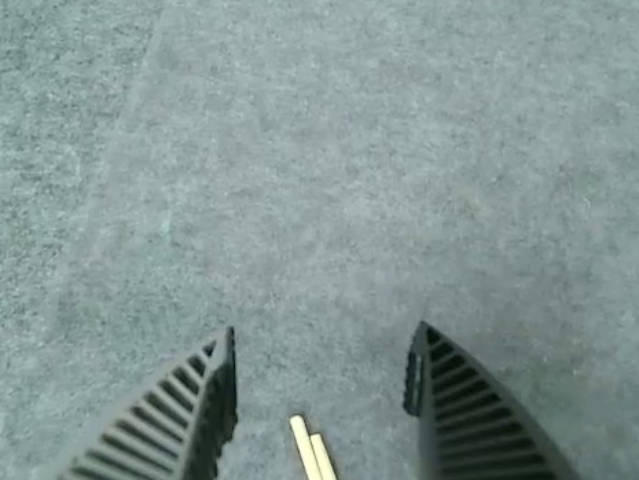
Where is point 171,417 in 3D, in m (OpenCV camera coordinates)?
(-0.024, 0.029, 0.099)

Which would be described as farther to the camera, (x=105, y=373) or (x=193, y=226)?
(x=193, y=226)

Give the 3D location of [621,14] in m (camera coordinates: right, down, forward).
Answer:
(0.161, -0.120, 0.342)

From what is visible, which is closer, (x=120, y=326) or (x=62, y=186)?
(x=120, y=326)

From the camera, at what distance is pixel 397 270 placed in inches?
11.38

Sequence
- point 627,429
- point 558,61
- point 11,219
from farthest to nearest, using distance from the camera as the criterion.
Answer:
point 558,61, point 11,219, point 627,429

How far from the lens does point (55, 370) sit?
0.269 metres

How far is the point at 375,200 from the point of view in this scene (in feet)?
0.988

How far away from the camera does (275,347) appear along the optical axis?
10.84 inches

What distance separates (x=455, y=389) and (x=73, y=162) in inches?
9.98

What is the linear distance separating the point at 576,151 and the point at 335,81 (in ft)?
0.406

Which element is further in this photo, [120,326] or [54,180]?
[54,180]

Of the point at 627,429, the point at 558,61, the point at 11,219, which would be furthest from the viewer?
the point at 558,61

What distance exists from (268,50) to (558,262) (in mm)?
180

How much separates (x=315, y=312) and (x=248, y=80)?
0.128 m

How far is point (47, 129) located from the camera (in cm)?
31.1

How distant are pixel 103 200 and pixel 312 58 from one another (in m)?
0.130

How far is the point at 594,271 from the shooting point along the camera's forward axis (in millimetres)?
292

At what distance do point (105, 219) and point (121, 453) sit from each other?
221 millimetres

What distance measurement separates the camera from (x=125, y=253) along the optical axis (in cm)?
28.9

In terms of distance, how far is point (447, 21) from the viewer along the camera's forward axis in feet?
1.111

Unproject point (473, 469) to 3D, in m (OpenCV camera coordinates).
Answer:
(0.022, 0.032, 0.089)

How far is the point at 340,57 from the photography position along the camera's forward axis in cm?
32.9
